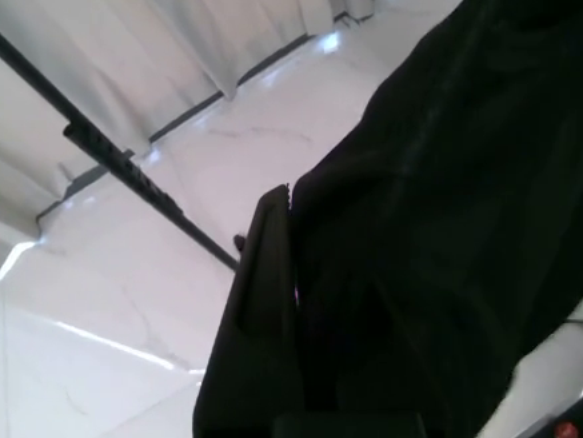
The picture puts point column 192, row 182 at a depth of 1.5 meters.
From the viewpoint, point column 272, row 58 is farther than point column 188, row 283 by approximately 0.3 meters.
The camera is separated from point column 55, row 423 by 1.2 meters.
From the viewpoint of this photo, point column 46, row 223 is 1.6 meters away.
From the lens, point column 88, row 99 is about 1.4 meters away.
